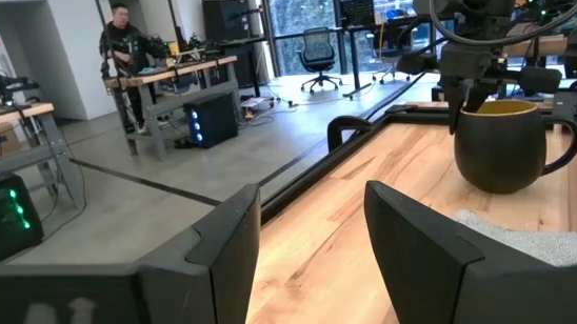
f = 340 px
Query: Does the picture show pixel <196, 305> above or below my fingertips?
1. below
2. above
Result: 1
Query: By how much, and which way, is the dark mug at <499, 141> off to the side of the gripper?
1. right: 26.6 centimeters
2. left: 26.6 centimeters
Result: 1
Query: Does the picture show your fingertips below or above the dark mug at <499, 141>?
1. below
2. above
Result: 1
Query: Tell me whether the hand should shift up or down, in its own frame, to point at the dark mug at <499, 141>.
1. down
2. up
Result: 1
